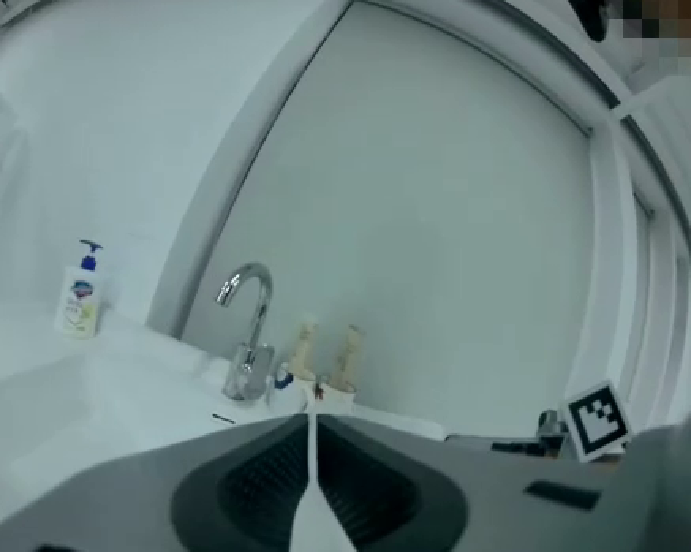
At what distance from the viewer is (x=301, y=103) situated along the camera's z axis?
0.727 metres

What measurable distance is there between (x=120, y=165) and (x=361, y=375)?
89.3 centimetres

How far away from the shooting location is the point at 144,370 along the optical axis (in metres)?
0.333

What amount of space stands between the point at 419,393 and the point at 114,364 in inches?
31.20

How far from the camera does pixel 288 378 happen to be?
39.0 cm

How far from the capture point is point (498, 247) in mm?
800

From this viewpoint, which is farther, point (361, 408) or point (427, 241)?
point (427, 241)

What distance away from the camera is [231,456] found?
57mm

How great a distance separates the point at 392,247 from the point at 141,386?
2.317 ft

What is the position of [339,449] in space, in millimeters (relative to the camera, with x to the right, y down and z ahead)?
(-1, 68, 80)

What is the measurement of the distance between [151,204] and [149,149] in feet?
0.549

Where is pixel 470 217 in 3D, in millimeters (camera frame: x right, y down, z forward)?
(432, -205, 788)

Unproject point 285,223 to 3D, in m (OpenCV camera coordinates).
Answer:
(-0.170, -0.152, 0.665)

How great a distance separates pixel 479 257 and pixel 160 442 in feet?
3.250

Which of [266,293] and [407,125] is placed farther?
[407,125]

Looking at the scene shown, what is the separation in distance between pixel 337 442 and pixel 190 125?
727 millimetres

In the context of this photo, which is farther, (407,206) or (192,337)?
(407,206)

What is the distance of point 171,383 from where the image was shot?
34.0 centimetres

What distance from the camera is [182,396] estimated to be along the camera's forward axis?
327 millimetres

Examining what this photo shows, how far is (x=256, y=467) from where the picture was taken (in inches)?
2.33

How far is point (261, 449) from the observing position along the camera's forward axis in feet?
0.208

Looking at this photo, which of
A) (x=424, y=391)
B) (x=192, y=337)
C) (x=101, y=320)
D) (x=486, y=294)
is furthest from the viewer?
(x=486, y=294)

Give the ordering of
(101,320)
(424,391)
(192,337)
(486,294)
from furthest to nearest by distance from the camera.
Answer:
(486,294) → (424,391) → (192,337) → (101,320)
